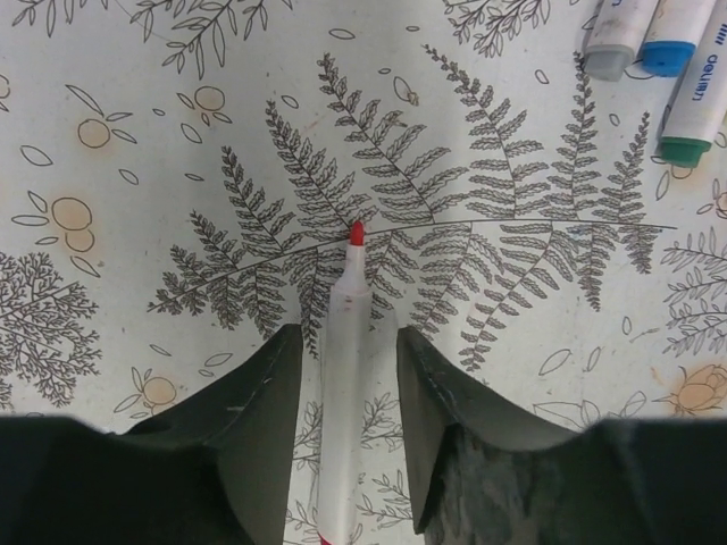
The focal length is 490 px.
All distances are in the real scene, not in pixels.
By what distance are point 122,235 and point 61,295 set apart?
27 mm

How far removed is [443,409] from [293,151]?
8.7 centimetres

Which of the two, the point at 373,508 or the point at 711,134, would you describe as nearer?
the point at 711,134

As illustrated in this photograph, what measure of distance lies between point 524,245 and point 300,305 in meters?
0.071

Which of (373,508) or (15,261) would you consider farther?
(373,508)

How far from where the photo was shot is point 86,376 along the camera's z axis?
15.1 cm

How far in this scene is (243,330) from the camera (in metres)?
0.152

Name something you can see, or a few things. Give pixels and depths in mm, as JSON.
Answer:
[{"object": "uncapped white pen", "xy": [344, 341], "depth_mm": 152}]

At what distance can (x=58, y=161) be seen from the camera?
13.5 cm

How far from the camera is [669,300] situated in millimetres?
161

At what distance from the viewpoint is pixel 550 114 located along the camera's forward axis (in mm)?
144

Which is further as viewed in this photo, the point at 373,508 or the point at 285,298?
the point at 373,508

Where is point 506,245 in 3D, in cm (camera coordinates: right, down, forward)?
(4.4, -0.8, 15.2)

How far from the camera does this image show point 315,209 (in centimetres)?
14.5

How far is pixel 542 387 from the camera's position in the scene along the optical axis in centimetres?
16.5

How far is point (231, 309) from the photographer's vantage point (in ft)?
0.491

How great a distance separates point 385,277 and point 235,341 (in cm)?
5.1

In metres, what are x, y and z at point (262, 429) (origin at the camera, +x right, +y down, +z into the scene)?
(-0.018, 0.028, 0.086)
